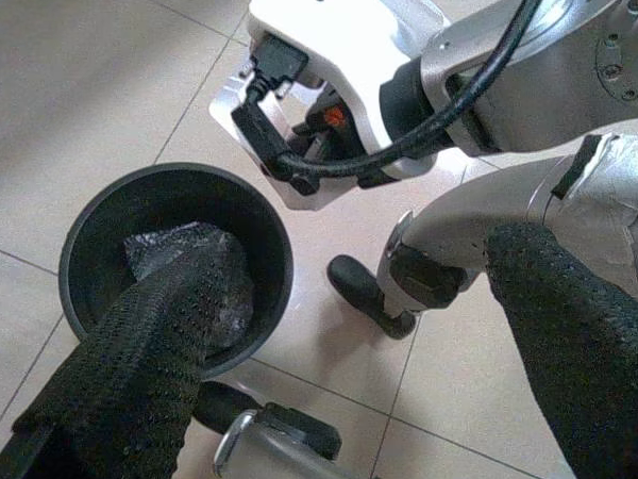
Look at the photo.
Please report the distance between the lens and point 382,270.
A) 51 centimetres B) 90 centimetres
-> A
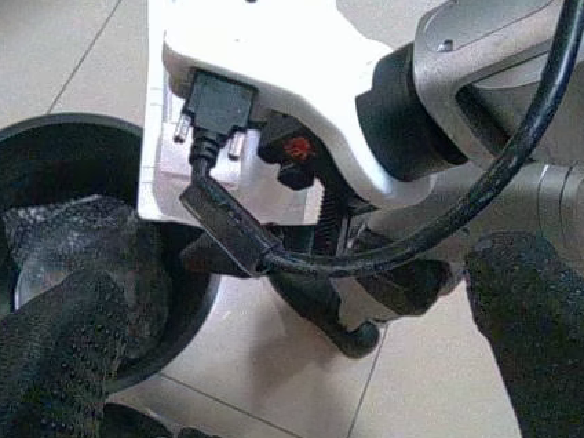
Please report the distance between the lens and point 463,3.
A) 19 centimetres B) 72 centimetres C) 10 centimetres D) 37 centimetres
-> A
